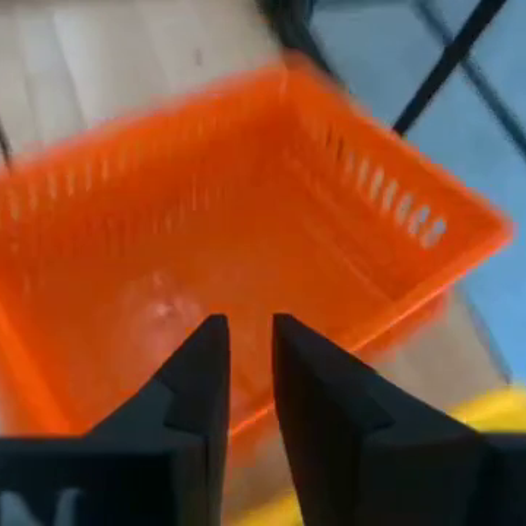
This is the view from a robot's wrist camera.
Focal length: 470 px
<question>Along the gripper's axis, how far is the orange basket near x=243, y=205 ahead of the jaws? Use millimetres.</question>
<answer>About 162 mm along the axis.</answer>
